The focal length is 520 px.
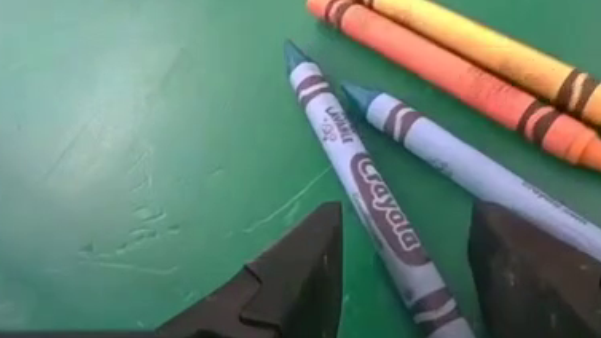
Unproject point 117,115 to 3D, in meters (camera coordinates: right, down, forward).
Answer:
(-0.051, -0.015, 0.150)

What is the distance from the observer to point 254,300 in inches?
2.61

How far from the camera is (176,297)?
0.122 meters

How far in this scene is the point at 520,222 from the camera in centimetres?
9.1

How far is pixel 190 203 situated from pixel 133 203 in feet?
0.054

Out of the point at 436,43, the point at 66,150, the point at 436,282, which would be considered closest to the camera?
the point at 436,282

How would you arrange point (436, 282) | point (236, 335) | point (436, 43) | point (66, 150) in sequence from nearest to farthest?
point (236, 335) < point (436, 282) < point (436, 43) < point (66, 150)

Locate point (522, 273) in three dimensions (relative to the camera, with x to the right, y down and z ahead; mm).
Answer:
(35, 16, 78)

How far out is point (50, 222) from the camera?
0.471 feet

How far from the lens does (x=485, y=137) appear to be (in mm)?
110

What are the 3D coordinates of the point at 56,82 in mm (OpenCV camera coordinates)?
(-74, -27, 165)

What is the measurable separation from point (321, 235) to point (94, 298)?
69mm

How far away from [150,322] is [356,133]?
0.207 feet

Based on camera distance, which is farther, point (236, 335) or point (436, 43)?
point (436, 43)

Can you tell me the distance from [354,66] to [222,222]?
1.97 inches

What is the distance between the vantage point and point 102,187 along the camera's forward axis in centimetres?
14.2

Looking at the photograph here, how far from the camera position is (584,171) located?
0.100 metres

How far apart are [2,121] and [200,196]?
0.253 feet

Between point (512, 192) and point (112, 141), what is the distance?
4.15 inches

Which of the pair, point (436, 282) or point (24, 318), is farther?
point (24, 318)

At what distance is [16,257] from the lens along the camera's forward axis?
143mm

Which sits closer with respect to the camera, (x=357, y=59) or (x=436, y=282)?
(x=436, y=282)

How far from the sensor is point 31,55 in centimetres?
17.4
